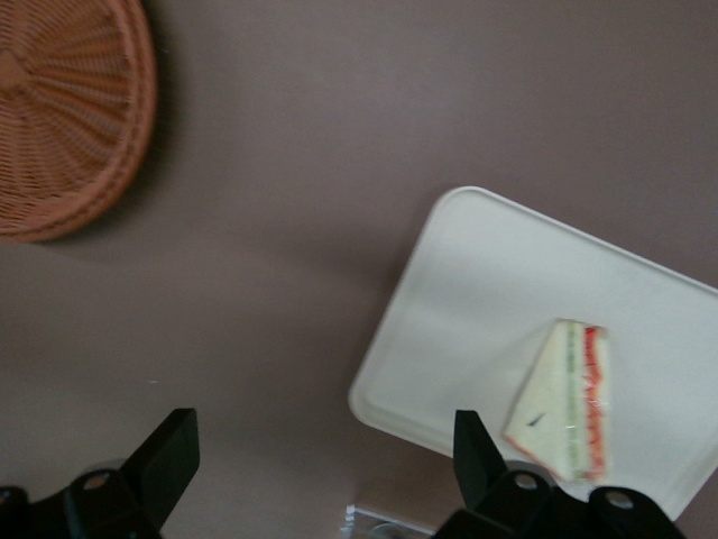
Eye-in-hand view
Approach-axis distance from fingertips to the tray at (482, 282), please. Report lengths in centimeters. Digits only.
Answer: 25.8
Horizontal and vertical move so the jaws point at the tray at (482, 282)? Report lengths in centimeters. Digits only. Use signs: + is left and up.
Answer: (-13.0, +0.3)
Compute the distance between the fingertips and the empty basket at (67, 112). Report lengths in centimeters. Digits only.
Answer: 39.2
